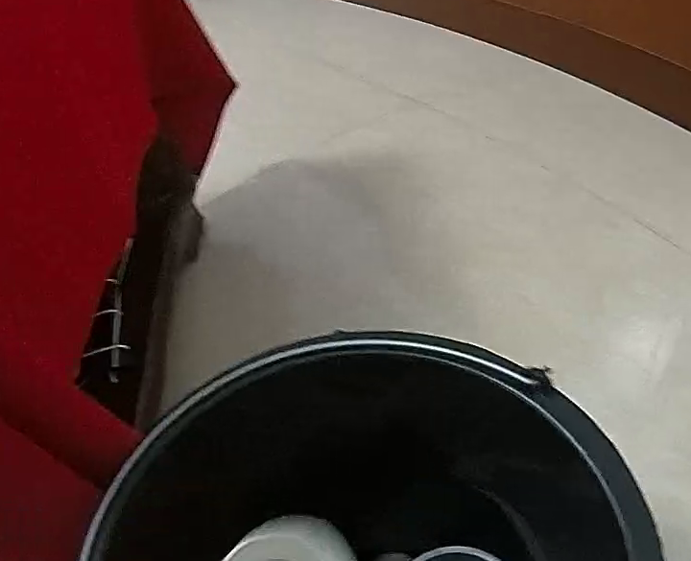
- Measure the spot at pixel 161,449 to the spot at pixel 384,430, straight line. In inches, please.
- 5 in
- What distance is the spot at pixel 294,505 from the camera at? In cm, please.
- 33 cm
